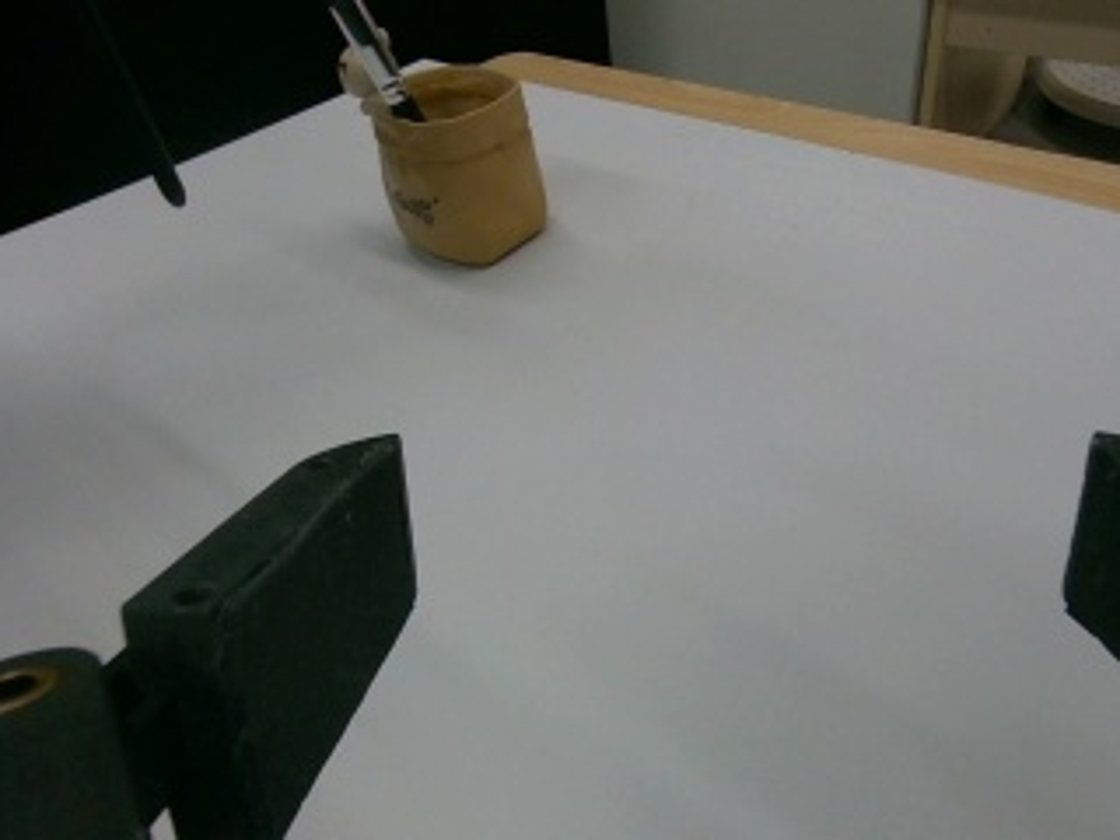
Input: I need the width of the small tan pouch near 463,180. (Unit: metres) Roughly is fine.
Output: 0.07
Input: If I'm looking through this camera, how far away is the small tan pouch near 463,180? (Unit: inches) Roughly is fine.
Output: 14
